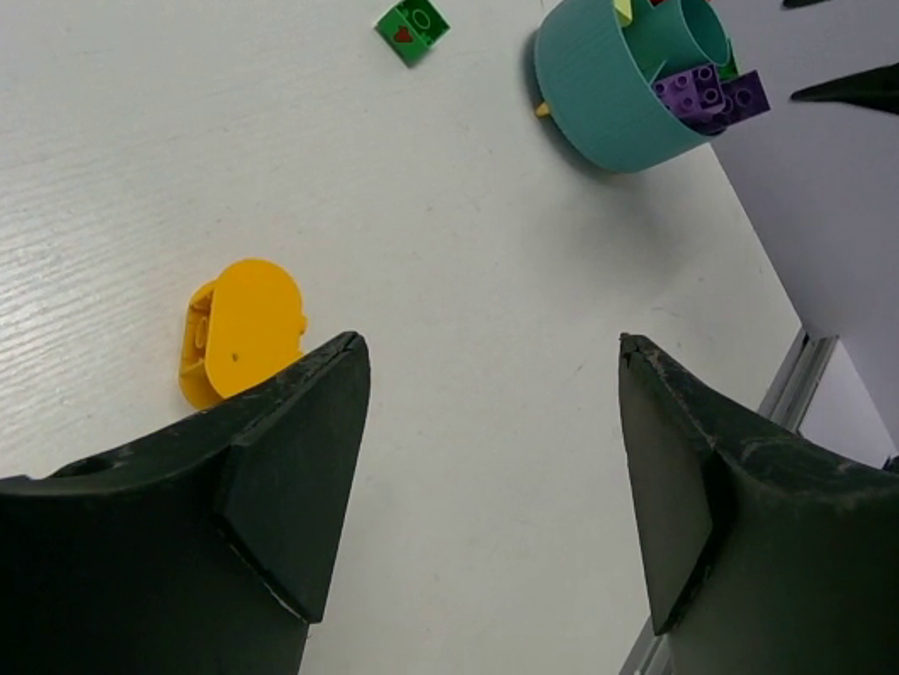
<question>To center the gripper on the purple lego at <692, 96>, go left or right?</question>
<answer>right</answer>
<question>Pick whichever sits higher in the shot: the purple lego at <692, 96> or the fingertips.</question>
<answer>the purple lego at <692, 96></answer>
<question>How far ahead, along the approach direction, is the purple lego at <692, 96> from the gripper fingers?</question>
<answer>30.1 cm</answer>
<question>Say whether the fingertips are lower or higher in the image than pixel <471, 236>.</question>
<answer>lower</answer>
